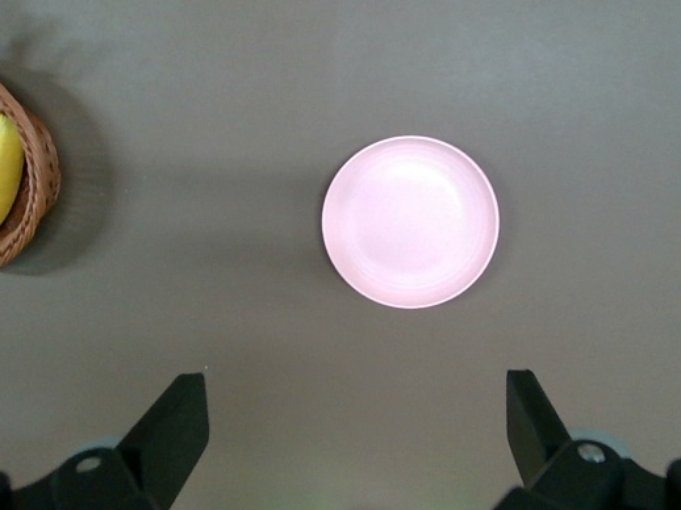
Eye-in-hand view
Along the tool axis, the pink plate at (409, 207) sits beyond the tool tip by 0.42 meters.
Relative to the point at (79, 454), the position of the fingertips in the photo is higher.
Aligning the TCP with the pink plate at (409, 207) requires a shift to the right.
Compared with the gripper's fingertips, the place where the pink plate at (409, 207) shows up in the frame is higher.
